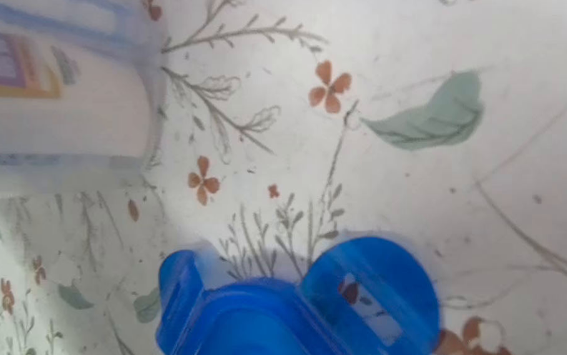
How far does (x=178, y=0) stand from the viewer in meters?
0.148

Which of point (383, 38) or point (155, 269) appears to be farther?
point (155, 269)

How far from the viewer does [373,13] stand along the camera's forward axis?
0.331 feet

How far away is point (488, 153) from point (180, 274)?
0.325ft

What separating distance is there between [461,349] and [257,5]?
10.1cm

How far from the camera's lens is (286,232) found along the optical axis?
0.119 m

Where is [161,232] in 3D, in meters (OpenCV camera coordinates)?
(-0.044, 0.019, 0.158)

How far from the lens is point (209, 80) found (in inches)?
5.48

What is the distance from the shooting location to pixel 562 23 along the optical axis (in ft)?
0.247

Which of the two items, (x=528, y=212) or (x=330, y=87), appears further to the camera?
(x=330, y=87)

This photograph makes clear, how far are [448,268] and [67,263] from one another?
0.178m

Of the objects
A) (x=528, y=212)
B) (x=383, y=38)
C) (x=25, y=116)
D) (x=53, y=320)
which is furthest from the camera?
(x=53, y=320)

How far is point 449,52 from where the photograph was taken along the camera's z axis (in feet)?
0.293

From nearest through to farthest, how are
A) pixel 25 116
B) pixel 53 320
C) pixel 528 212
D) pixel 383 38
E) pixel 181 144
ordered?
1. pixel 528 212
2. pixel 383 38
3. pixel 25 116
4. pixel 181 144
5. pixel 53 320

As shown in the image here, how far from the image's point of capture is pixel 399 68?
3.81 inches

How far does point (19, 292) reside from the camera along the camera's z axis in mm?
241

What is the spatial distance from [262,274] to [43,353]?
163 millimetres

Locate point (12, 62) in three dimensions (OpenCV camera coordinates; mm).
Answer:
(-70, -28, 120)

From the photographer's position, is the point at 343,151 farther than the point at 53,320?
No

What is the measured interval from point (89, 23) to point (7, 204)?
151 millimetres

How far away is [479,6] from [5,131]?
120 millimetres

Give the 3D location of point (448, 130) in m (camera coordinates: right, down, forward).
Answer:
(0.037, -0.010, 0.089)

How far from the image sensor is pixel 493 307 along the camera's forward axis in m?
0.083
